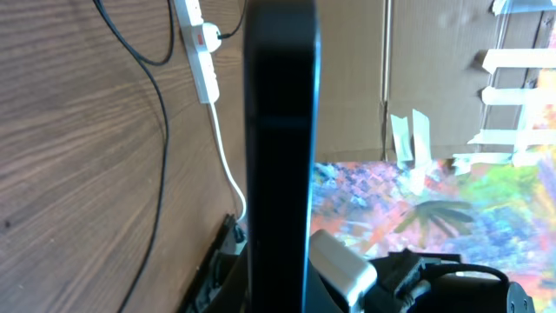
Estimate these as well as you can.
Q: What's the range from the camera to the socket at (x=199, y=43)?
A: The camera is 51.4 centimeters from the socket at (x=199, y=43).
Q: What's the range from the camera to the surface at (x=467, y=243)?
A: The camera is 113.6 centimeters from the surface at (x=467, y=243).
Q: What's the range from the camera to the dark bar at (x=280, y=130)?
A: The camera is 5.0 centimeters from the dark bar at (x=280, y=130).
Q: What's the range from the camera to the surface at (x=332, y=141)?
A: The camera is 100.5 centimeters from the surface at (x=332, y=141).
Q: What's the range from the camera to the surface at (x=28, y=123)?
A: The camera is 25.6 centimeters from the surface at (x=28, y=123).
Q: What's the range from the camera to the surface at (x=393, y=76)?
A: The camera is 87.0 centimeters from the surface at (x=393, y=76).
